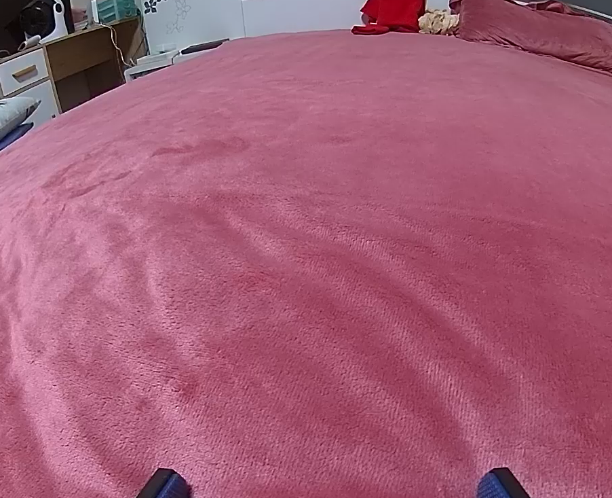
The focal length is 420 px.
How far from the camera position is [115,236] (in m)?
0.20

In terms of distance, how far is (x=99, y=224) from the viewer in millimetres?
216

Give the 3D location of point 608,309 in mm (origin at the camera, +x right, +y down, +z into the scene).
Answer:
(110, 15, 123)

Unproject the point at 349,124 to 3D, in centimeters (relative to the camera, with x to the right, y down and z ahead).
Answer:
(3.0, -9.3, 29.8)

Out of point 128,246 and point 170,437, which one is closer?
point 170,437

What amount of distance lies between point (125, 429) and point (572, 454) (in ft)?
0.41

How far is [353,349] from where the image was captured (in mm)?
119

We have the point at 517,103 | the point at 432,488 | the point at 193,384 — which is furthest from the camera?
the point at 517,103

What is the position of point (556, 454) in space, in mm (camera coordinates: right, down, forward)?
(65, 49, 83)

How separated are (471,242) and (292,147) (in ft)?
0.47

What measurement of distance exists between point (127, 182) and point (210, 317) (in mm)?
168

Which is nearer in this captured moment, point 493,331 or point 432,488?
point 432,488

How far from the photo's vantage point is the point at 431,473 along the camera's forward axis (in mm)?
86

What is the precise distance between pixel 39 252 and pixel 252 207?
0.417 feet

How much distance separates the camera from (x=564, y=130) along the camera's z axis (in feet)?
0.97

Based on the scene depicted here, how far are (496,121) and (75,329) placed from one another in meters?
0.32

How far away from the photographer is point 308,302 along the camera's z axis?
138 millimetres

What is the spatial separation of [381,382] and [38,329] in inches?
5.53

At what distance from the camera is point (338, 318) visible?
0.428 ft

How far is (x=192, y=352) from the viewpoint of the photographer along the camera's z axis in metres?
0.12

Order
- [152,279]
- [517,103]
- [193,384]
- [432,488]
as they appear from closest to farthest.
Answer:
[432,488] < [193,384] < [152,279] < [517,103]

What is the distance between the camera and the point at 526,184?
204 millimetres

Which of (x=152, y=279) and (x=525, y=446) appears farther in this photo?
(x=152, y=279)
